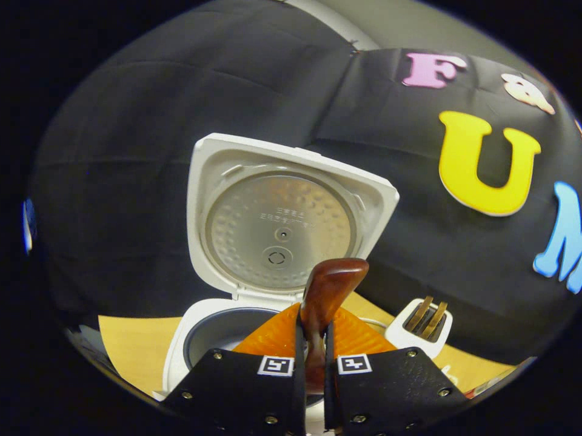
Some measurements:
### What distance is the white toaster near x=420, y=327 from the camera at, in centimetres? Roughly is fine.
Estimated at 25 centimetres.

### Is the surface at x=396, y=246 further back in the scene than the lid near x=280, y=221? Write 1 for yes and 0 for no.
1

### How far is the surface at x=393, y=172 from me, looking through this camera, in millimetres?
Somewhere near 565 millimetres.

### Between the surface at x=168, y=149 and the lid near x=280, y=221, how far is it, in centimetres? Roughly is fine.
Around 54 centimetres, point to point.

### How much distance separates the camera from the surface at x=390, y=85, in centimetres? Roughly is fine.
Depth: 55 centimetres.

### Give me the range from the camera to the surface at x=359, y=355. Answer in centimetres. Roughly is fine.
It's about 6 centimetres away.

